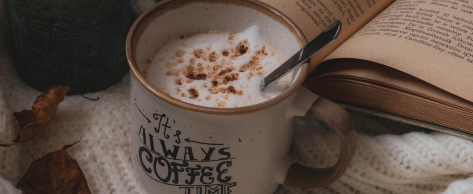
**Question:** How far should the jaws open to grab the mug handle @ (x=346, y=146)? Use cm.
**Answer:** 3.3 centimetres

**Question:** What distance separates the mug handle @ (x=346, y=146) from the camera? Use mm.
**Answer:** 402 millimetres

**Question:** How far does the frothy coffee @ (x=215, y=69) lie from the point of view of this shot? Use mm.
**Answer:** 421 millimetres

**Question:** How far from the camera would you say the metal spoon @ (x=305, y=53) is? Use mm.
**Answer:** 392 millimetres

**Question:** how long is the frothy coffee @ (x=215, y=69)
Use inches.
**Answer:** 3.1 inches

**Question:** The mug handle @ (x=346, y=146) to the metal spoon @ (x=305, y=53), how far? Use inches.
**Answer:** 2.1 inches

